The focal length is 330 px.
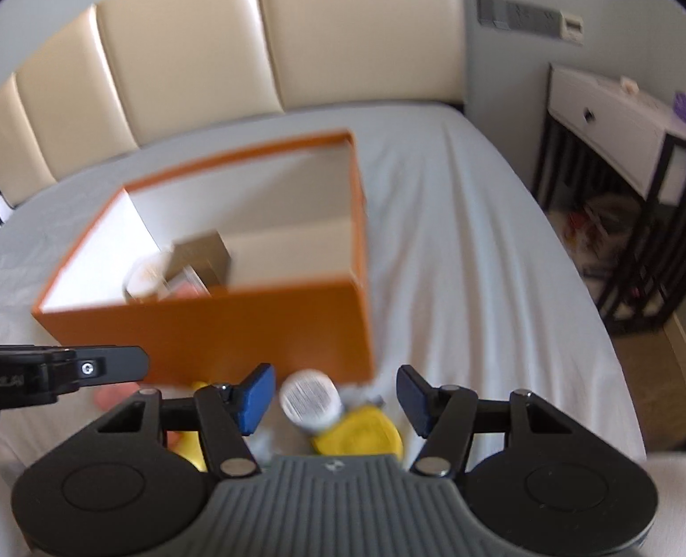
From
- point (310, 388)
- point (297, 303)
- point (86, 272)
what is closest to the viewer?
point (297, 303)

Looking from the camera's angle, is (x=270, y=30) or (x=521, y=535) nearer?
(x=521, y=535)

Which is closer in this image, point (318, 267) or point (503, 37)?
point (318, 267)

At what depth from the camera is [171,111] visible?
2.379 ft

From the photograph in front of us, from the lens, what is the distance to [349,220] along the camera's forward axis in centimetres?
38.3

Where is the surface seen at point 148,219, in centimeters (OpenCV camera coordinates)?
(-25.2, -7.9, 37.4)

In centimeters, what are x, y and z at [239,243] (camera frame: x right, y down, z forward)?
(-12.5, -4.3, 38.8)

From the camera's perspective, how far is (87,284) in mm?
273

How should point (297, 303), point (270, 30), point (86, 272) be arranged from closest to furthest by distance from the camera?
1. point (297, 303)
2. point (86, 272)
3. point (270, 30)

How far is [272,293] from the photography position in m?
0.166

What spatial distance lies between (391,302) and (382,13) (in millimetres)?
659

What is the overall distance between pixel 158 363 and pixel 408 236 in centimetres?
27.5

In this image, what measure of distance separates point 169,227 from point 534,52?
944 millimetres

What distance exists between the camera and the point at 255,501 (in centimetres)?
4.5

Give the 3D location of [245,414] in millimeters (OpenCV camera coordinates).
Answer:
(-30, 41, 92)

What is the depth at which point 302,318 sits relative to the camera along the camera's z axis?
0.181m

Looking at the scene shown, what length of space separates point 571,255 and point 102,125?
1.431 metres

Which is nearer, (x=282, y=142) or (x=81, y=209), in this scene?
(x=282, y=142)

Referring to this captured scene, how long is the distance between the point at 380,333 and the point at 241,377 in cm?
11.8

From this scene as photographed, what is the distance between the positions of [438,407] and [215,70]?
860 mm

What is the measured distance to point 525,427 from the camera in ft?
0.216

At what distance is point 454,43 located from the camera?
0.588 metres

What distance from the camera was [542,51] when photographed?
24.12 inches
